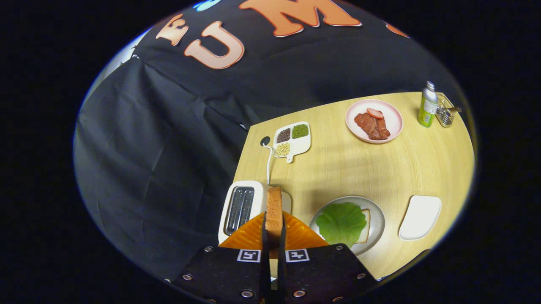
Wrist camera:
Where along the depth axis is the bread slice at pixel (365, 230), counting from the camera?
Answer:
I'd say 23.1 cm.
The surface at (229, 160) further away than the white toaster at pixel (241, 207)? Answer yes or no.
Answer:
Yes.
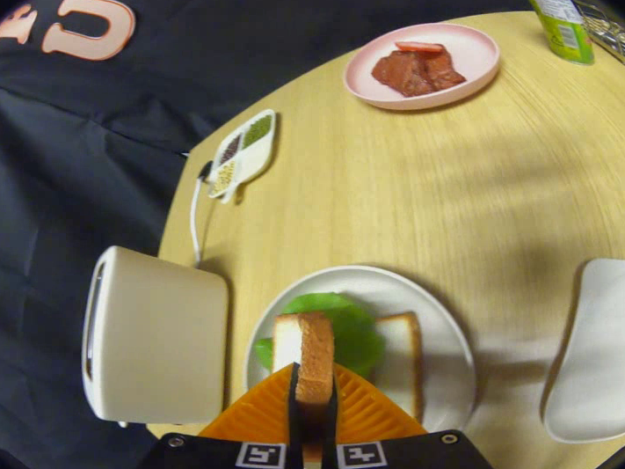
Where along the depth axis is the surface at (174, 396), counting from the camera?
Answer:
I'd say 23.0 cm.
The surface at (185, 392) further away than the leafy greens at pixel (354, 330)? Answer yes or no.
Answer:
Yes.
